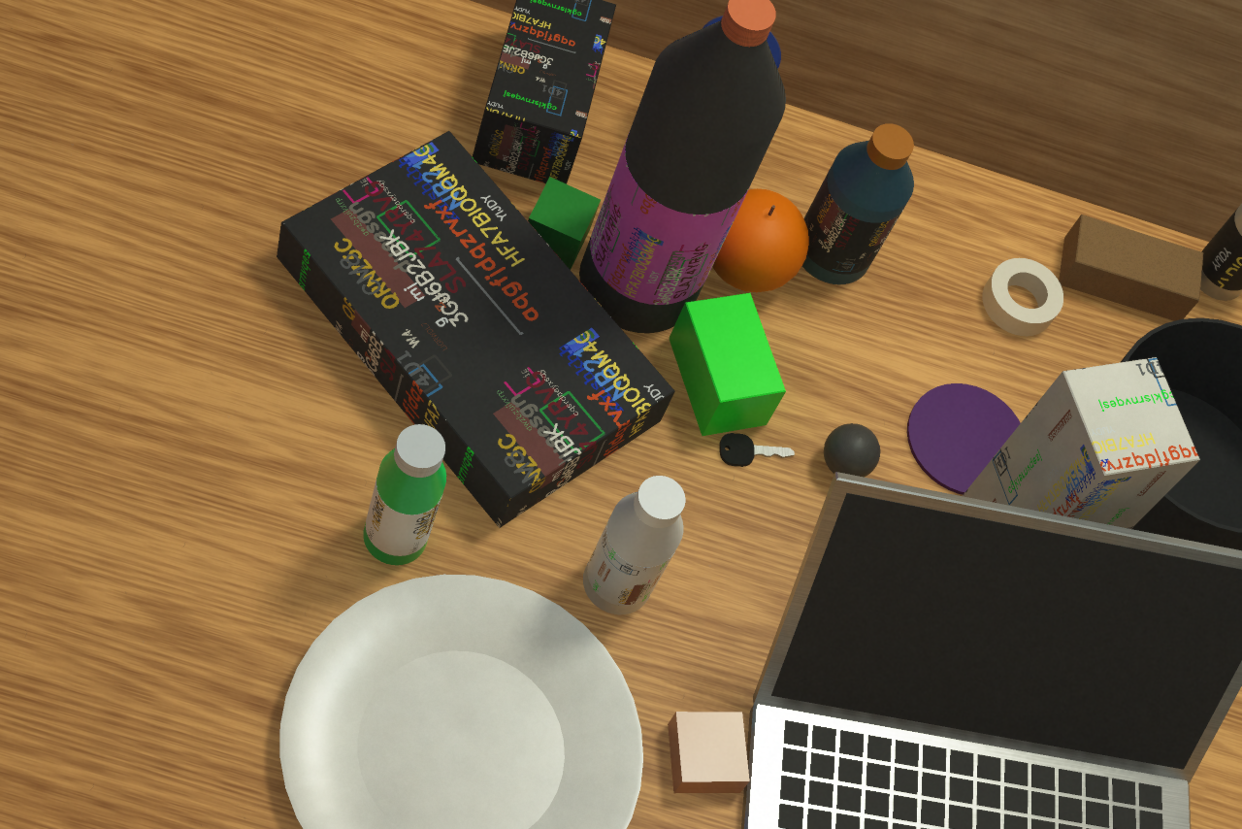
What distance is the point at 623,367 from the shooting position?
144.3 centimetres

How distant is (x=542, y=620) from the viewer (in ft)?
4.520

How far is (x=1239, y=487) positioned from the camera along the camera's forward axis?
1.558 metres

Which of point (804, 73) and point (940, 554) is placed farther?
point (804, 73)

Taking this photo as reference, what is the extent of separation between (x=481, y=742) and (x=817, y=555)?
244 mm

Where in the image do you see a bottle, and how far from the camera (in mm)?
[407,496], 1305 mm

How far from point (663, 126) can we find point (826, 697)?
0.385 m

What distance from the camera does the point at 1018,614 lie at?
1342mm

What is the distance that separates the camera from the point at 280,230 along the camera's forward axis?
1449 mm

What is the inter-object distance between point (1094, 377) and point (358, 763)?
519 mm

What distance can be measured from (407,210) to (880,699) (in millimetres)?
465

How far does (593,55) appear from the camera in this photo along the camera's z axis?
1540 mm

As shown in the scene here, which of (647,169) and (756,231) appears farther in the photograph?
(756,231)

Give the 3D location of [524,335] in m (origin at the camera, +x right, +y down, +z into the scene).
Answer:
(-0.066, -0.054, 1.439)

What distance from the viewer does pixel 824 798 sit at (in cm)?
136.1

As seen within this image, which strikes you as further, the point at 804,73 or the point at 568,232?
the point at 804,73

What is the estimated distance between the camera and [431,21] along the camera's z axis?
1.607 meters

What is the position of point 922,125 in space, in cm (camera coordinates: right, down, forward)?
(28.2, -27.0, 197.5)
